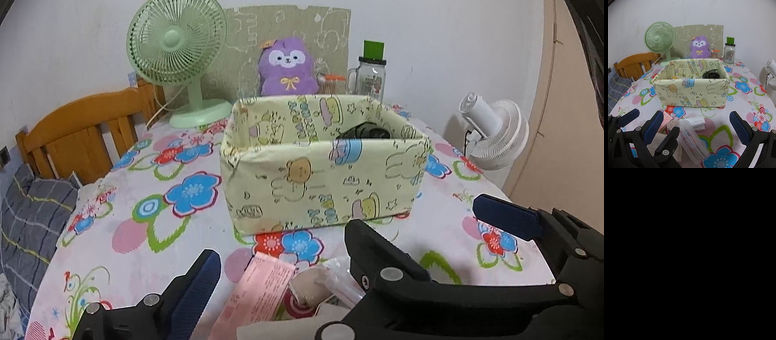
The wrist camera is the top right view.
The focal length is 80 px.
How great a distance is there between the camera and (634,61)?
2.399ft

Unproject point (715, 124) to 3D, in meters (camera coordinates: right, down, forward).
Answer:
(0.059, 0.102, 0.176)

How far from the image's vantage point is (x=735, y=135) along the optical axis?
0.14m

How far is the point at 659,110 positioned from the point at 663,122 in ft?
0.19

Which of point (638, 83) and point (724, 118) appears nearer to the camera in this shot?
point (724, 118)

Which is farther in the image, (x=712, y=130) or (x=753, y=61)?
(x=753, y=61)

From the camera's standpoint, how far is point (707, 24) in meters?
0.48

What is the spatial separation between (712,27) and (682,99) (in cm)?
58.2

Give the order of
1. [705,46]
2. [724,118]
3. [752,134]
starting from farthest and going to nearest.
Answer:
[705,46] → [724,118] → [752,134]

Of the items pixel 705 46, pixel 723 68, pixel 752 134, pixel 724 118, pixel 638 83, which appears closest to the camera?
pixel 752 134

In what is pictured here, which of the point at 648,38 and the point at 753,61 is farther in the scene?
the point at 753,61

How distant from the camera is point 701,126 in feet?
0.56

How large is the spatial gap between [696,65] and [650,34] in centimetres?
37.3

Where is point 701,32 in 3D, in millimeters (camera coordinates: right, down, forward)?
(70, -404, 532)

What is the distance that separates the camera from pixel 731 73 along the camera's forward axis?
0.39 metres

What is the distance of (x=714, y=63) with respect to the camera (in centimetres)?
28.9

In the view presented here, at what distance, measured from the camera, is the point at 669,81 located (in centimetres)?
17.9

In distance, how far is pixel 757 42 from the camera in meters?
0.45

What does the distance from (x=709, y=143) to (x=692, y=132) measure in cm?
5.0

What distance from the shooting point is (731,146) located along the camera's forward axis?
12.2 centimetres

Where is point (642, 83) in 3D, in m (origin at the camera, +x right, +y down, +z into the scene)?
(-0.276, -0.005, 0.384)

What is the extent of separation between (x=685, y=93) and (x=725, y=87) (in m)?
0.10

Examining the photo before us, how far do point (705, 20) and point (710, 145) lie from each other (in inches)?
27.96
